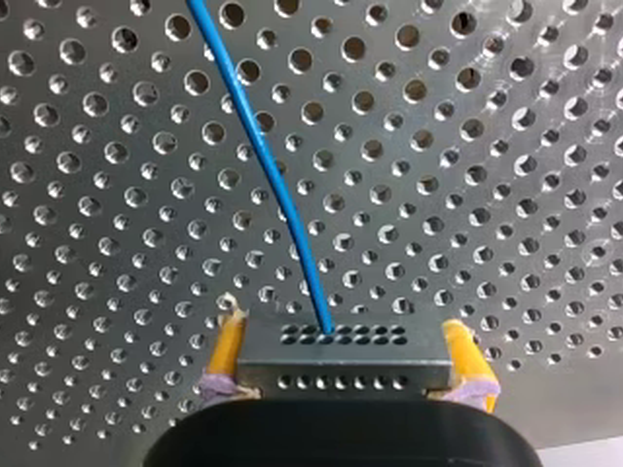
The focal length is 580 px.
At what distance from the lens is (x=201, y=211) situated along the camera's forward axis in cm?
25.1

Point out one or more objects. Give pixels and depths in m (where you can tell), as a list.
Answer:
- perforated metal table [553,146]: 0.234 m
- grey rectangular connector [341,366]: 0.109 m
- thin blue cable [273,183]

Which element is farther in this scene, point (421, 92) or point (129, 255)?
point (129, 255)

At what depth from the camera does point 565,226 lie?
0.25 metres

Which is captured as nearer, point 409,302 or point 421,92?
point 421,92

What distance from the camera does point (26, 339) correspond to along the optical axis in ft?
0.95

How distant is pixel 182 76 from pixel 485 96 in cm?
11.5

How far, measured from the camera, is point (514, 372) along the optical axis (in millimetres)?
294

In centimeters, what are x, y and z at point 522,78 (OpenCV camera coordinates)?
(8.0, -5.9, 22.1)

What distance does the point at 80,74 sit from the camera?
0.22 m

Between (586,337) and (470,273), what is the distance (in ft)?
0.24

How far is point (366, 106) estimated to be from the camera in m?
0.23

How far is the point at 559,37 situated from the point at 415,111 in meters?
0.06

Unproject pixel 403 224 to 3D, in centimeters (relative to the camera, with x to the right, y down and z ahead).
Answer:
(4.0, -0.4, 25.2)

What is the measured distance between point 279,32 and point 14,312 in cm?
18.0

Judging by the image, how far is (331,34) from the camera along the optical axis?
0.21m

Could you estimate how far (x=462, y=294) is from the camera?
0.888 ft

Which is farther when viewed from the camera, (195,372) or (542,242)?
(195,372)
